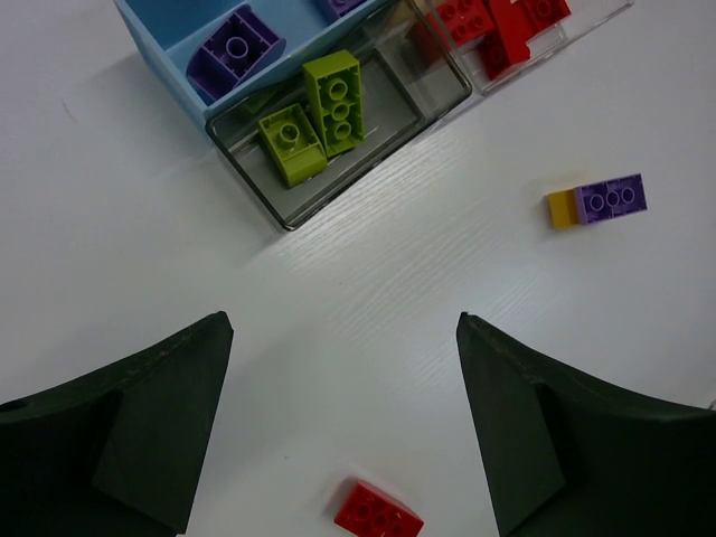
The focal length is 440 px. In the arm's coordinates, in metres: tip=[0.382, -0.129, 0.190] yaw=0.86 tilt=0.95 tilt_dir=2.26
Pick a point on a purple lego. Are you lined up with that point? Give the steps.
Purple lego: pixel (612, 198)
Spot straight below the gripper: (296, 308)
Gap right in the image ~ 0.256 m
Gap up in the image ~ 0.086 m
Image right, in the arm's axes = (cos(yaw), sin(yaw)) = (cos(0.86), sin(0.86)) = (0.652, 0.758)
Image up, in the arm's axes = (-sin(yaw), cos(yaw)) = (-0.758, 0.652)
Move = gap right * image right + gap up * image up = 0.256 * (0.652, 0.758) + 0.086 * (-0.758, 0.652) = (0.102, 0.250) m
Target = tip + move = (0.382, -0.129) + (0.102, 0.250) = (0.484, 0.121) m
Length of the move = sqrt(0.102**2 + 0.250**2) = 0.270 m
Lined up (within 0.02 m)? 0.270 >= 0.02, so no
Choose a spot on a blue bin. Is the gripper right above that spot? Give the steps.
Blue bin: pixel (168, 28)
Spot straight below the gripper: (296, 308)
Gap right in the image ~ -0.086 m
Gap up in the image ~ 0.184 m
Image right, in the arm's axes = (cos(yaw), sin(yaw)) = (cos(0.86), sin(0.86)) = (0.652, 0.758)
Image up, in the arm's axes = (-sin(yaw), cos(yaw)) = (-0.758, 0.652)
Move = gap right * image right + gap up * image up = -0.086 * (0.652, 0.758) + 0.184 * (-0.758, 0.652) = (-0.196, 0.055) m
Target = tip + move = (0.382, -0.129) + (-0.196, 0.055) = (0.186, -0.074) m
Length of the move = sqrt((-0.196)**2 + 0.055**2) = 0.204 m
Lined up (within 0.02 m)? 0.204 >= 0.02, so no
